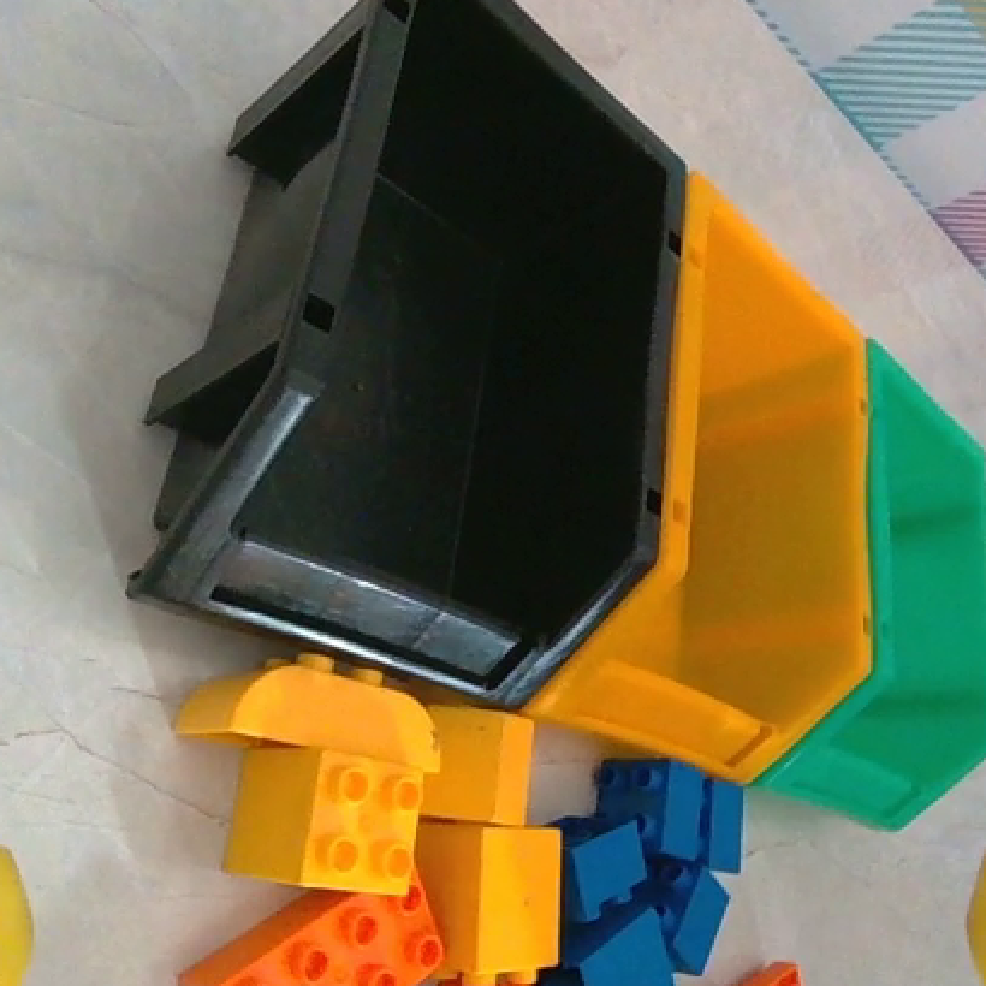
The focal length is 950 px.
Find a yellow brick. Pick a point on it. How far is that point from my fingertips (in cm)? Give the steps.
Where the fingertips would meet: at (496, 892), depth ≈ 9.3 cm
Yellow brick: at (323, 818), depth ≈ 22.0 cm
Ahead = object depth - fingertip depth = 22.0 - 9.3 = 12.7 cm
Right of the fingertips ≈ -3.9 cm
Down from the fingertips ≈ 3.1 cm
Distance = √(ahead² + right² + down²) = √(12.7² + (-3.9)² + 3.1²) = 13.6 cm
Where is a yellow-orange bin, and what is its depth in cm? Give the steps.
Position in the image: (739, 638)
Opposite edges: (677, 758), (820, 293)
Apparent size = √((820 - 677)² + (758 - 293)²) = 486 px
True size ≈ 18.4 cm
Depth = focal length · true size / apparent size = 950 · 18.4 / 486 = 36.0 cm
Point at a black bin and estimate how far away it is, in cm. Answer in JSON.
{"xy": [419, 405], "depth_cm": 31.2}
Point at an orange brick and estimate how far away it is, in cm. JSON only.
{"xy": [323, 965], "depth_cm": 23.2}
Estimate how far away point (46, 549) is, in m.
0.226
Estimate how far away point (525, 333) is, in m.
0.327
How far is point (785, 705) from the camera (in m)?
0.339
